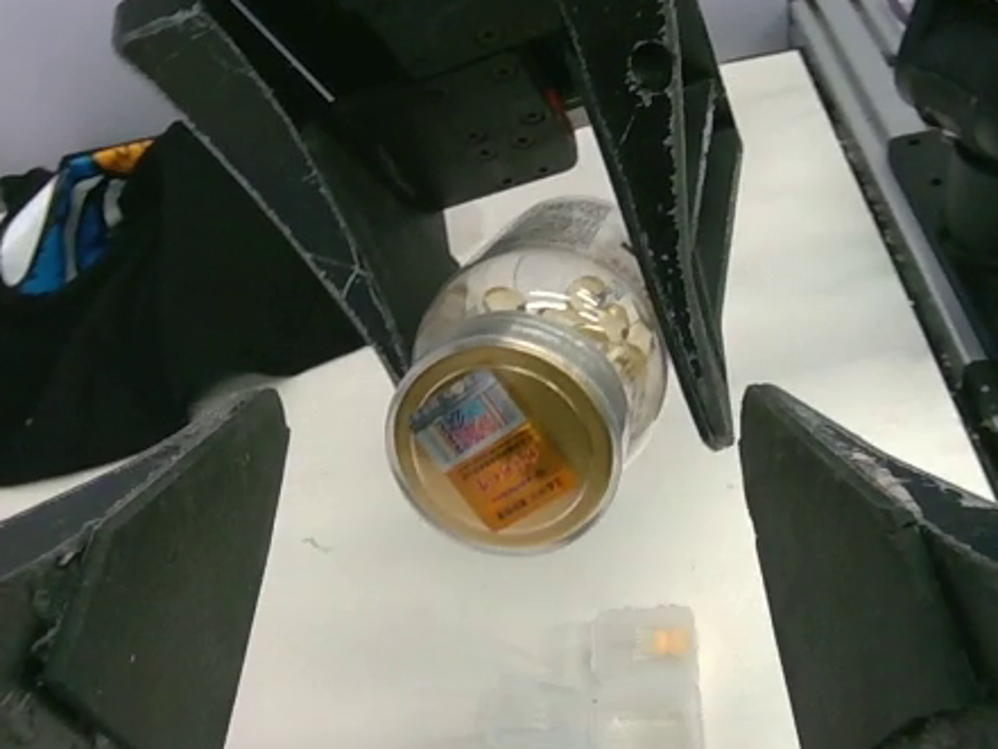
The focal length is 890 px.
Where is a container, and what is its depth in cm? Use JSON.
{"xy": [532, 392], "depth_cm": 13.9}
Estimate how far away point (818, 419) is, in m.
0.125
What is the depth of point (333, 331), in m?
0.520
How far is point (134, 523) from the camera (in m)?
0.090
